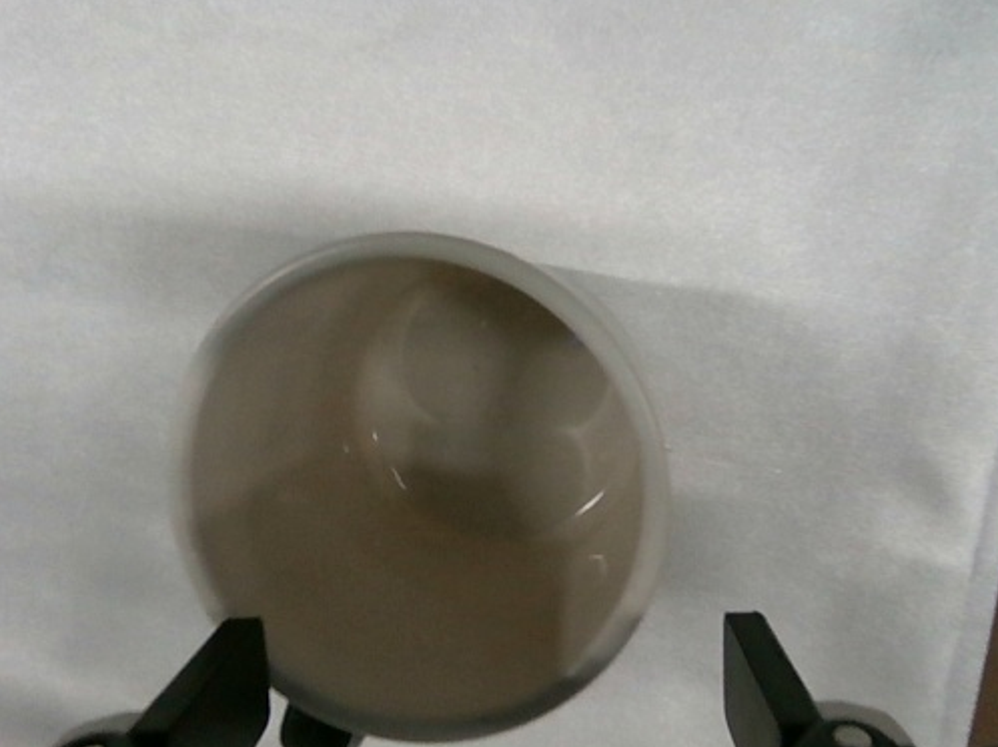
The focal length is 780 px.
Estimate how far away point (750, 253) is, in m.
0.205
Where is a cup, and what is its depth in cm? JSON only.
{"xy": [425, 489], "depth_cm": 21.3}
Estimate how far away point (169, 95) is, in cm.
22.7
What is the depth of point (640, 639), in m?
0.217
